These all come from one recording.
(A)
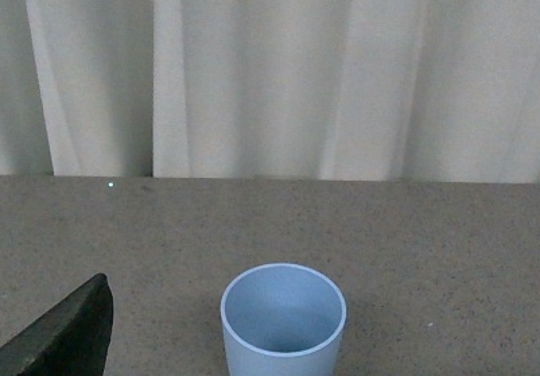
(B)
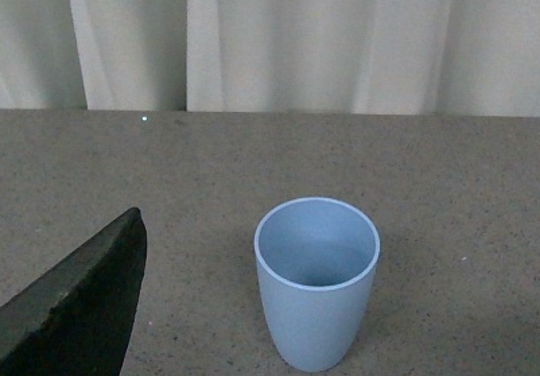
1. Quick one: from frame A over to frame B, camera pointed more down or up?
down
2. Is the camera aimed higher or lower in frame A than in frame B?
higher
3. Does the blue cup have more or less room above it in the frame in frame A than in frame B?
more
